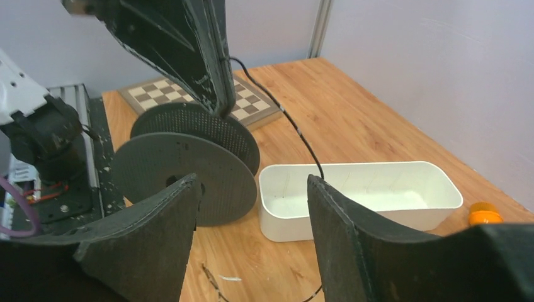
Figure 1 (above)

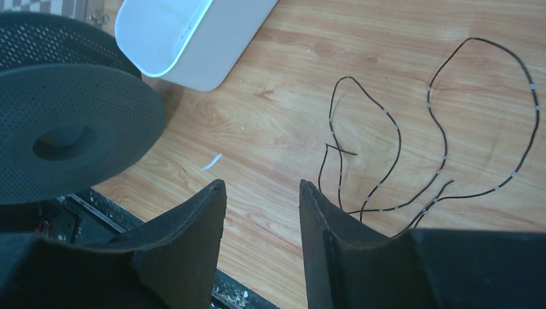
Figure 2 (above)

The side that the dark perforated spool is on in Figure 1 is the left.
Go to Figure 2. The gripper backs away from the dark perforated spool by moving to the right.
